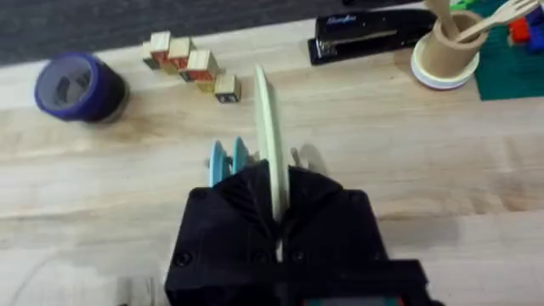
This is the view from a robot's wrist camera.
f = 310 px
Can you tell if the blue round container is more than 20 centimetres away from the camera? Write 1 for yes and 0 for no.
1
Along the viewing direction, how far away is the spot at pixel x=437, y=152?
39.1 centimetres
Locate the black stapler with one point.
x=365, y=34
